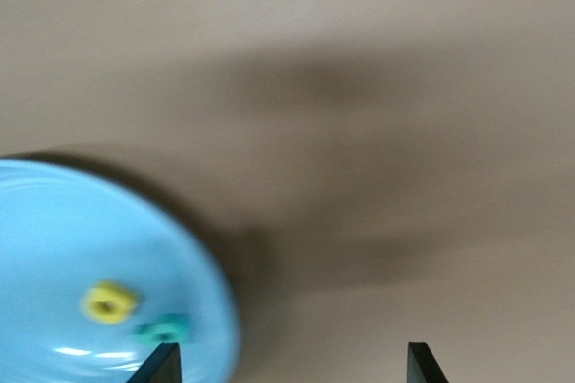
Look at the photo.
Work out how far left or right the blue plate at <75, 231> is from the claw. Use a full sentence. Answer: Measured sideways from the fingers, the position of the blue plate at <75, 231> is 13 centimeters left.
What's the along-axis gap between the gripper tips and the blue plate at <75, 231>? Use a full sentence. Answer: The approach-axis offset between the TCP and the blue plate at <75, 231> is 5 centimeters.
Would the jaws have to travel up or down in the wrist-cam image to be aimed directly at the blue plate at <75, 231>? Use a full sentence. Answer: Judging by the wrist camera, the tool tip reaches alignment with the blue plate at <75, 231> by moving up.
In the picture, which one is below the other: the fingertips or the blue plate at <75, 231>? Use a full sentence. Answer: The fingertips appear below the blue plate at <75, 231> in the picture.
